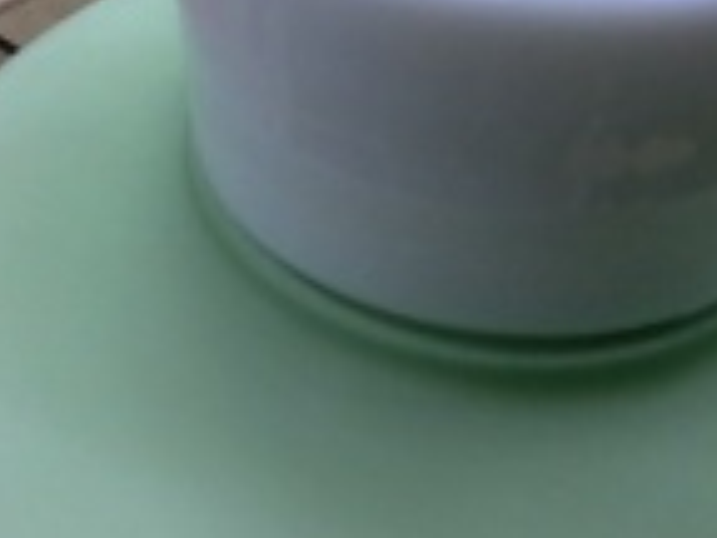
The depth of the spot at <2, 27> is 361 mm.
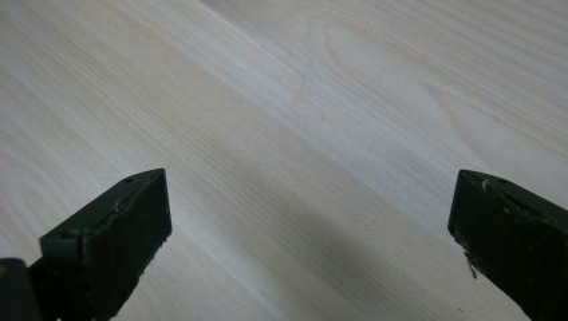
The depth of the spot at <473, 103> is 162 mm.
